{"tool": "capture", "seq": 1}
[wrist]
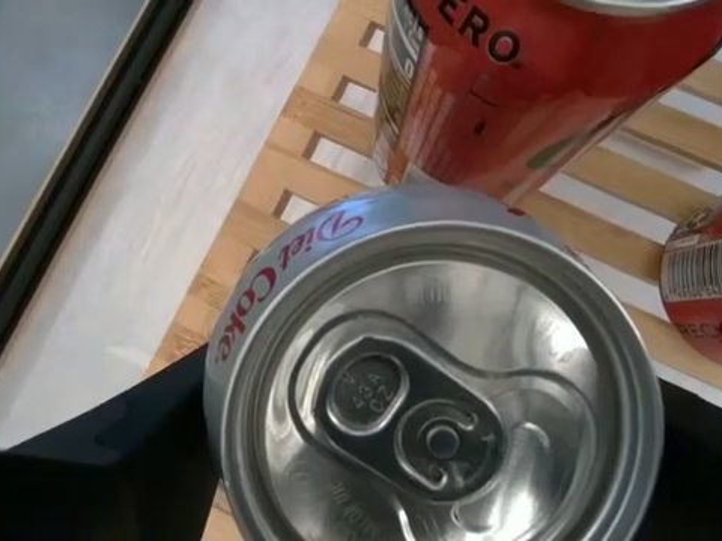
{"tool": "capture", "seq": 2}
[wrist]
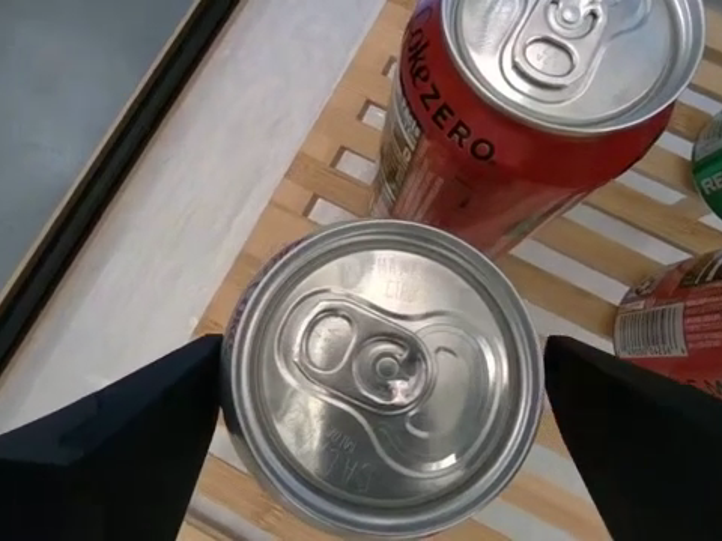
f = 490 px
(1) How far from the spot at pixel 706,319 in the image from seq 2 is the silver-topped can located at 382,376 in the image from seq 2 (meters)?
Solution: 0.132
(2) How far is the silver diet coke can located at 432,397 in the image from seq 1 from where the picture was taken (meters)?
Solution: 0.067
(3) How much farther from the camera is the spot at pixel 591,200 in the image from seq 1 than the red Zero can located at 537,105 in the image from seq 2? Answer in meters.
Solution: 0.094
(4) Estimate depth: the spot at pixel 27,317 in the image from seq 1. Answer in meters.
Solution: 0.336
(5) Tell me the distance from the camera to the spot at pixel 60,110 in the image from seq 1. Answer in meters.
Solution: 1.232
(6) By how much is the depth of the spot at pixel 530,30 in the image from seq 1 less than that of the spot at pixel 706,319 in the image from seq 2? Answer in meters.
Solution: 0.085
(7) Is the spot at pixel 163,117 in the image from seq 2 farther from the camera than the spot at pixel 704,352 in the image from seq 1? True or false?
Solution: true
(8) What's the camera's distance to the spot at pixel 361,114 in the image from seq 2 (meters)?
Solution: 0.231
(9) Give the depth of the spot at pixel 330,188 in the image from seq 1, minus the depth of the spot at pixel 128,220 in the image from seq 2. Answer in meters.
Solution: -0.181
